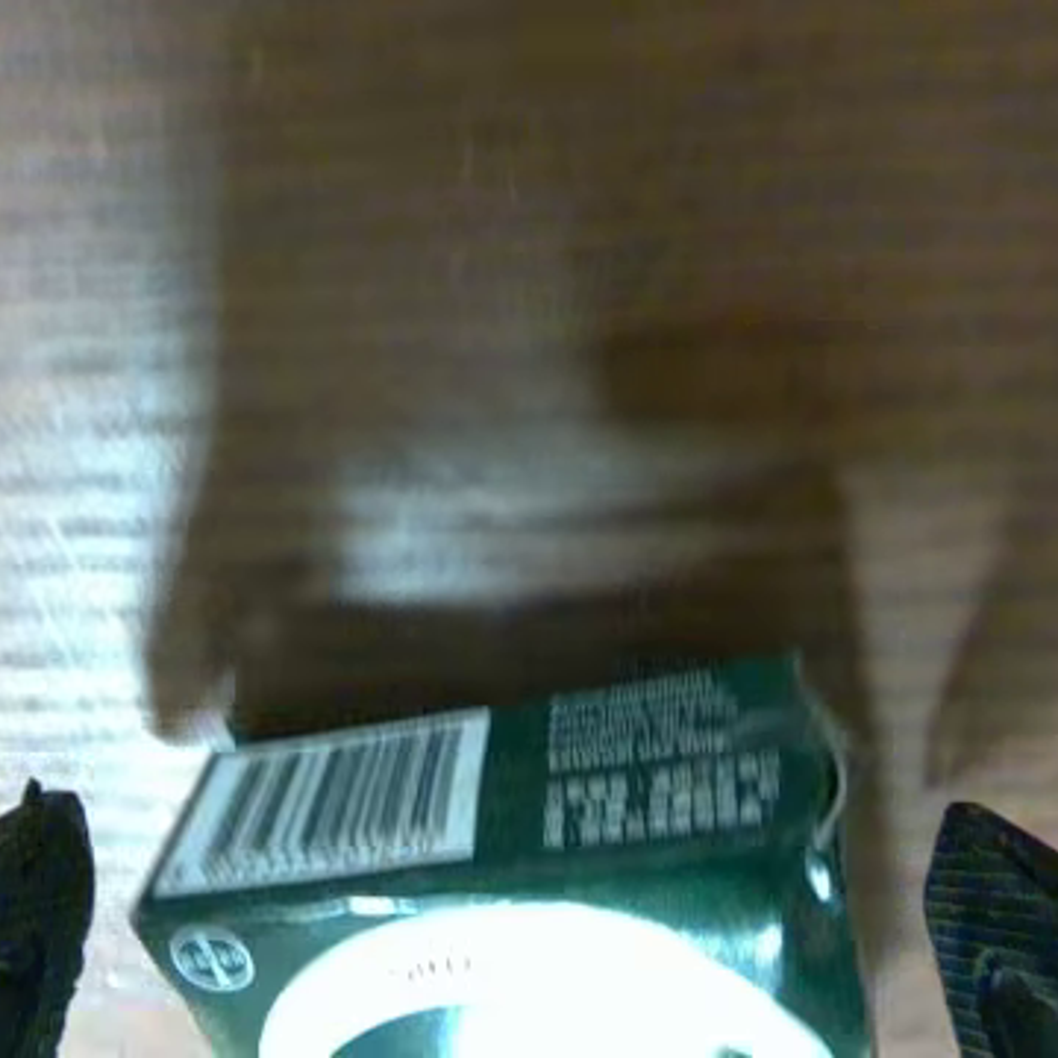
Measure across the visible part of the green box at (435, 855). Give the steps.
Physical size ≈ 5.8 cm
Endpoints: (163, 855), (841, 855)
Apparent size = 841 - 163 = 678 px
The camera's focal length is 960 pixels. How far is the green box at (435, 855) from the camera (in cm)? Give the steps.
Distance = focal length * physical size / apparent size = 960 * 5.8 / 678 = 8.2 cm
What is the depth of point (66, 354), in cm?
8.7
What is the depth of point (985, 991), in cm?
8.4
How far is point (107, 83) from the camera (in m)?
0.08
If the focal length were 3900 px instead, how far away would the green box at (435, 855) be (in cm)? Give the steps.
Distance = focal length * physical size / apparent size = 3900 * 5.8 / 678 = 33.4 cm
